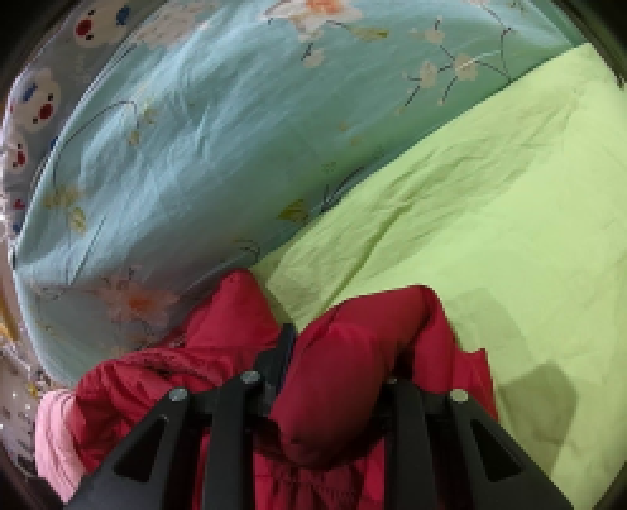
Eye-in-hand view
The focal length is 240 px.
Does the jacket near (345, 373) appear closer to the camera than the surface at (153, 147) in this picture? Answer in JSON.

{"estimate": true}

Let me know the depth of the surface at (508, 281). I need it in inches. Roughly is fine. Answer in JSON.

{"estimate_in": 4}

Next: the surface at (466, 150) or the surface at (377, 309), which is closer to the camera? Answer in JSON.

{"estimate": "surface at (377, 309)"}

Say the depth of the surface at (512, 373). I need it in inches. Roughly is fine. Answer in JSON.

{"estimate_in": 3}

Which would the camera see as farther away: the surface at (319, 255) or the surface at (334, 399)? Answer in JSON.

{"estimate": "surface at (319, 255)"}

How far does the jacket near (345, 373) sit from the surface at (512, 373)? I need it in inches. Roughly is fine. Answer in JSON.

{"estimate_in": 3}

